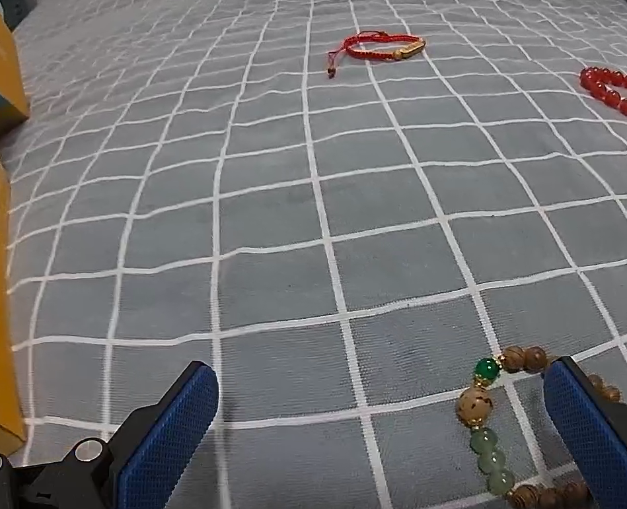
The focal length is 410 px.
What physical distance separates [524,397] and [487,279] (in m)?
0.049

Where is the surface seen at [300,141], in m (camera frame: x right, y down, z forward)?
(-0.008, -0.063, 0.220)

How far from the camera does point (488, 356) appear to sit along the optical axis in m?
0.127

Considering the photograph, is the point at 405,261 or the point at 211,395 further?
the point at 405,261

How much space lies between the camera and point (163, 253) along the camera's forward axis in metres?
0.179

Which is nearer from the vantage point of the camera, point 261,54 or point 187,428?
point 187,428

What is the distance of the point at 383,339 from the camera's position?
13.9 cm

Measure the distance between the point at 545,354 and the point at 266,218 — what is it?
129 mm

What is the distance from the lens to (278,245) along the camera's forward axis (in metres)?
0.172

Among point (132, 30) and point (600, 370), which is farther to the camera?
point (132, 30)

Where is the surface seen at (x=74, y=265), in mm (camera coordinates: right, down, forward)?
(-123, 5, 182)

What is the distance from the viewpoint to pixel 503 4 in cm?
42.9

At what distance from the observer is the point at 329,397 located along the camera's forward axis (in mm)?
128

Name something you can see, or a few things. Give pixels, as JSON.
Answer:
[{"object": "red cord bracelet", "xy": [380, 50]}, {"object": "wood-and-green bead bracelet", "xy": [505, 420]}, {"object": "red bead bracelet", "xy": [621, 93]}]

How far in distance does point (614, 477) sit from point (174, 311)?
15.8 centimetres

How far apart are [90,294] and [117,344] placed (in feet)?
0.111

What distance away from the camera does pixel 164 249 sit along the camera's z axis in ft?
0.594

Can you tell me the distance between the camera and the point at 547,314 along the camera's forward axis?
0.132 metres
